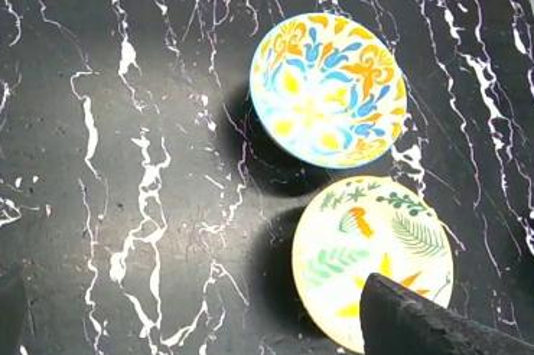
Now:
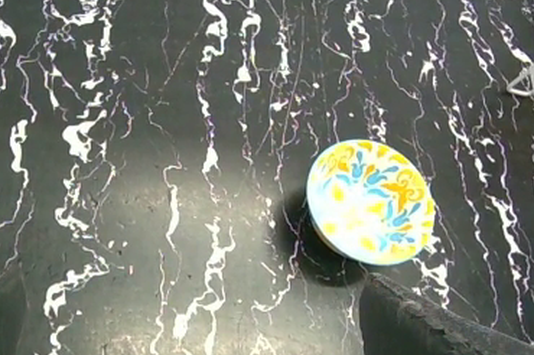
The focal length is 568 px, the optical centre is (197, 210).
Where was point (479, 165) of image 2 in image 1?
[450, 18]
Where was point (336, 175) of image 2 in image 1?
[287, 60]
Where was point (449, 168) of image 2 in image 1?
[415, 26]
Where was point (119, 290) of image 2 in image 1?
[37, 237]
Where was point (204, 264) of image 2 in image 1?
[136, 188]
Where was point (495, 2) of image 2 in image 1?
out of view
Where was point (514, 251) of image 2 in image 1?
[495, 116]
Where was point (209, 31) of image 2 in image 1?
out of view
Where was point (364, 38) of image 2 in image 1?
out of view
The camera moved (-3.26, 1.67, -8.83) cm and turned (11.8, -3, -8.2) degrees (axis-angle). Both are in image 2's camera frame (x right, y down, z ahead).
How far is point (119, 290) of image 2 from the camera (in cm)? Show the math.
Match in image 1: (37, 237)
Lens distortion: small
With the camera's turn undone = (37, 237) rotated by (-11.8, 3, 8.2) degrees = (54, 334)
Parallax in x = 54 − 119 = -65 px
Pixels from centre = 54 − 197 = -143 px
Depth = (focal length × move right − pixels from centre × move ahead) ÷ parallax = (568 × (-3.26) − (-143) × (-8.83)) ÷ (-65) = (-1851.68 − 1262.69) ÷ (-65) = -3114.37 ÷ (-65) = 47.9 cm
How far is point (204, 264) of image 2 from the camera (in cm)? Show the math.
Match in image 1: (136, 188)
Lens distortion: small
With the camera's turn undone = (136, 188) rotated by (-11.8, 3, 8.2) degrees = (161, 299)
Parallax in x = 161 − 204 = -43 px
Pixels from centre = 161 − 197 = -36 px
Depth = (focal length × move right − pixels from centre × move ahead) ÷ parallax = (568 × (-3.26) − (-36) × (-8.83)) ÷ (-43) = (-1851.68 − 317.88) ÷ (-43) = -2169.56 ÷ (-43) = 50.5 cm
